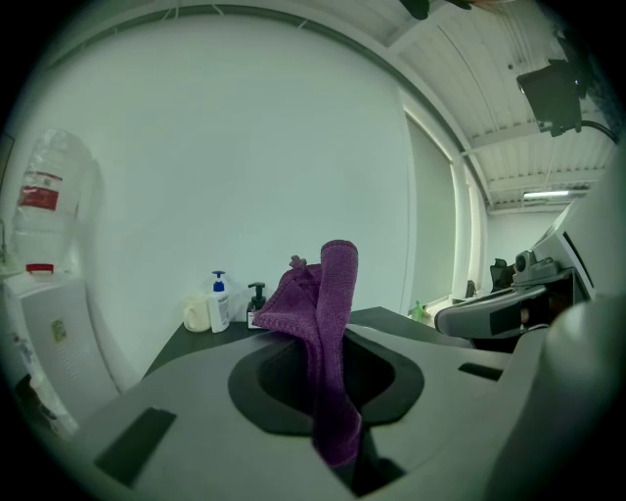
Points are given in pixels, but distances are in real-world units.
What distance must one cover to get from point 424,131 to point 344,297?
7.383 ft

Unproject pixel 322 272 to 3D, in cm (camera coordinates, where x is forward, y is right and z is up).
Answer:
(10.2, 0.5, -1.5)

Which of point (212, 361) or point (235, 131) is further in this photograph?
point (235, 131)

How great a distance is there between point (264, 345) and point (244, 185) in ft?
1.693

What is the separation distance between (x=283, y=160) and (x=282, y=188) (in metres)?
0.111

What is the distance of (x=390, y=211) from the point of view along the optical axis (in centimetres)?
74.0

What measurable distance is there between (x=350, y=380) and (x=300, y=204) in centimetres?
53.4

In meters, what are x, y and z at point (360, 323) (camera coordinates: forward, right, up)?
(0.522, 0.172, -0.280)

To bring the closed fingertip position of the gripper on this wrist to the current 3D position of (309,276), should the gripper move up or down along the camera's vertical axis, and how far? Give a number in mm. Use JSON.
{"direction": "up", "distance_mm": 35}

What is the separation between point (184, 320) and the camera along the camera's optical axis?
315 mm

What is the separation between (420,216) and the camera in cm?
114.2

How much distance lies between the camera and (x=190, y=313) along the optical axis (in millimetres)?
323

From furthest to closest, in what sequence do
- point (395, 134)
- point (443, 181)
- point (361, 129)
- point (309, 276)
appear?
point (443, 181) > point (395, 134) > point (361, 129) > point (309, 276)

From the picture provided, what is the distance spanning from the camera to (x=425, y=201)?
3.920 ft

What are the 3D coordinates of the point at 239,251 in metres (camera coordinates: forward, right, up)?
(0.458, -0.254, -0.004)

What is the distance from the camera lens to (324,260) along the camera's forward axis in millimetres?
105

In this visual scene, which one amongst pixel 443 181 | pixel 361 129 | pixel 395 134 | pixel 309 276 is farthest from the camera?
pixel 443 181

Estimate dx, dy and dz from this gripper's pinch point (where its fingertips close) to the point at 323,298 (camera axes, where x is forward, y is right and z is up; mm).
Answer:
(-14, -3, 21)

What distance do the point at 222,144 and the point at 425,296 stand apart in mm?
1893

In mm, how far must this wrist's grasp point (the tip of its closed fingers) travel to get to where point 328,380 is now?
45

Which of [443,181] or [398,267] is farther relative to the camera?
[443,181]

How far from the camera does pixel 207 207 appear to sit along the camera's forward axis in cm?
40.6

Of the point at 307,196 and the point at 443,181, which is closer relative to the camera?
the point at 307,196

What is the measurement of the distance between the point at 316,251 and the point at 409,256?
0.638 m

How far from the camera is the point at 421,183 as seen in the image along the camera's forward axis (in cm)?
115.5

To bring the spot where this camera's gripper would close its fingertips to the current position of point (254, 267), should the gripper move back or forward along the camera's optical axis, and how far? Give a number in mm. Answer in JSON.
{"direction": "forward", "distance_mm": 373}

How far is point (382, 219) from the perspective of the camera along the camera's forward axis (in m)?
0.716
